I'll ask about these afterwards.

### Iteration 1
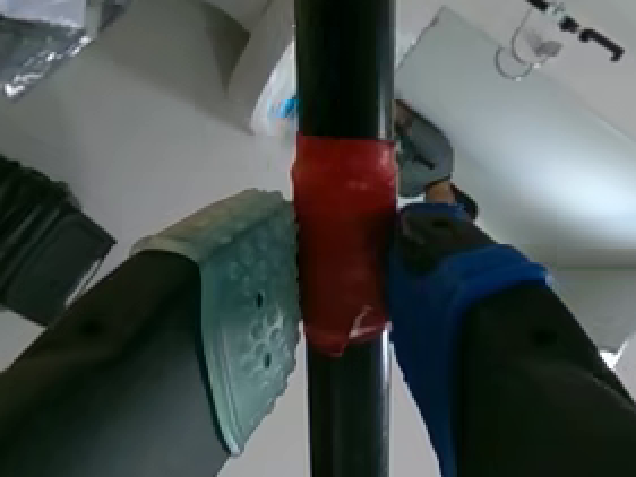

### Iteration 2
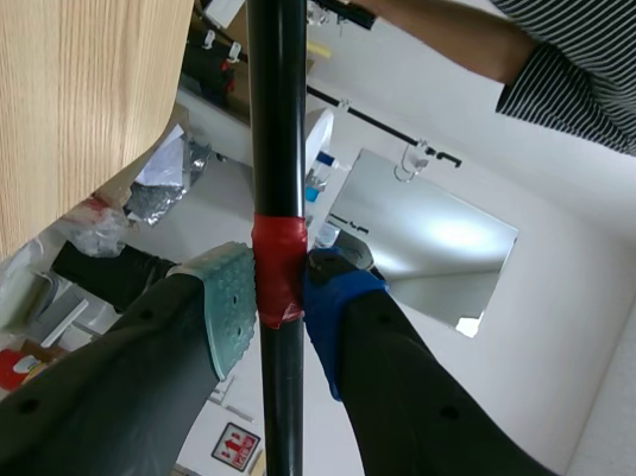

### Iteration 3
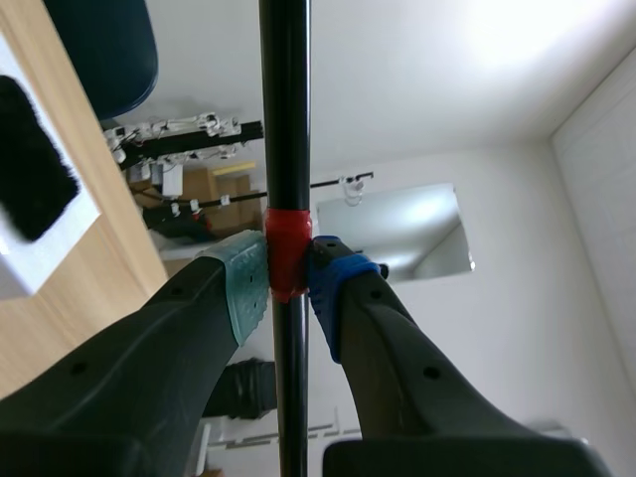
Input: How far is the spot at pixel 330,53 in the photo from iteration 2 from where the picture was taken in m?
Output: Its depth is about 2.08 meters.
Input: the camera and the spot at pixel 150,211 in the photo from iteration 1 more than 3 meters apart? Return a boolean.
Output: False
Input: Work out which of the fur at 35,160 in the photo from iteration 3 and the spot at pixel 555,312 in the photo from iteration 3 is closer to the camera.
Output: The nearer one is the fur at 35,160 in the photo from iteration 3.
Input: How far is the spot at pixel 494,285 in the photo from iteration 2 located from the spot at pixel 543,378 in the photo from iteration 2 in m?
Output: Straight line: 0.51 meters.
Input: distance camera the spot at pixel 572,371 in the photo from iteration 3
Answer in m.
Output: Looks like 2.22 meters.
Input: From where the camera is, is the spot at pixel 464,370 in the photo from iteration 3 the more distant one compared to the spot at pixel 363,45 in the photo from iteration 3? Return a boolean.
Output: True
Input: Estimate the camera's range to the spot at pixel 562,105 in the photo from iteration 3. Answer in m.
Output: The camera is 2.18 meters from the spot at pixel 562,105 in the photo from iteration 3.
